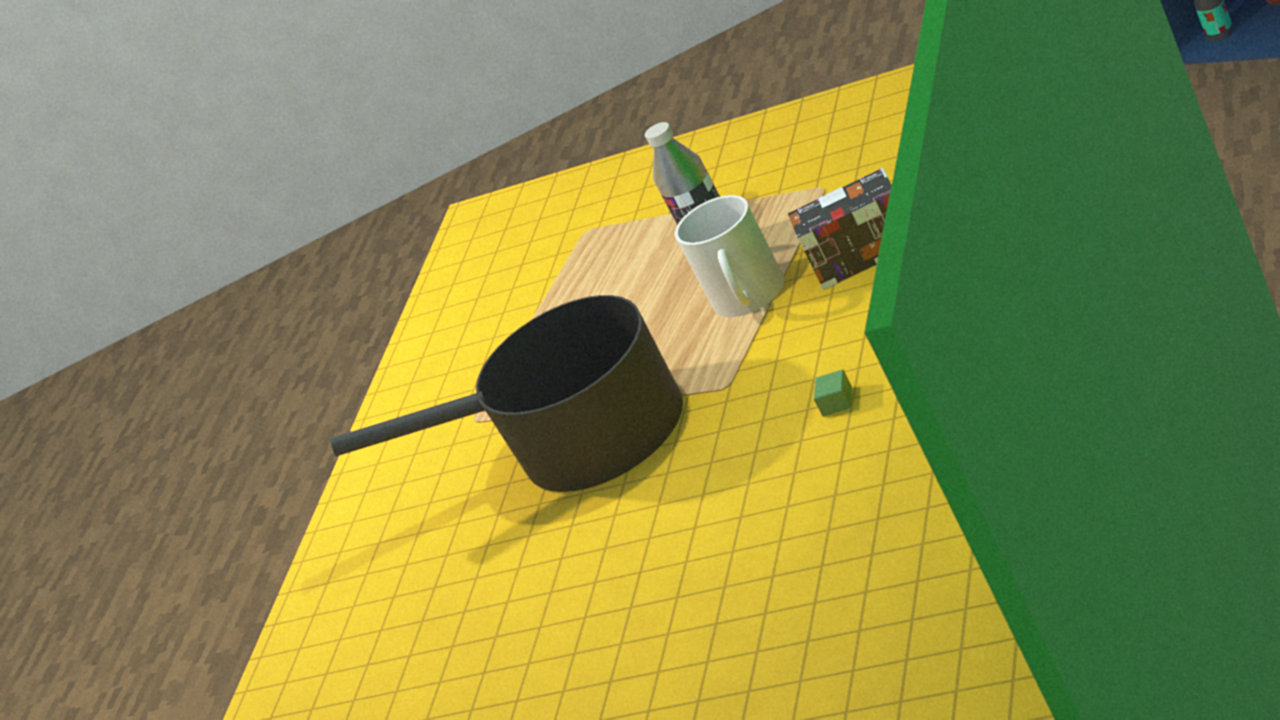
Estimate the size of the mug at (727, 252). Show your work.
Real size ≈ 13.9 cm
Endpoints: (703, 203), (756, 309)
Size in pixels = √((756 − 703)² + (309 − 203)²) = 119 px
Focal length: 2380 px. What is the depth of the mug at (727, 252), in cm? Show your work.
Distance = focal length × real size / size in pixels = 2380 × 13.9 / 119 = 278.0 cm
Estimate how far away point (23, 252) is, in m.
5.18
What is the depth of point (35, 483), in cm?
493.7
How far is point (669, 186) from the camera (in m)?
2.76
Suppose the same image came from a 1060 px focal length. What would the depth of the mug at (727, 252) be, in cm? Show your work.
Distance = focal length × real size / size in pixels = 1060 × 13.9 / 119 = 123.8 cm
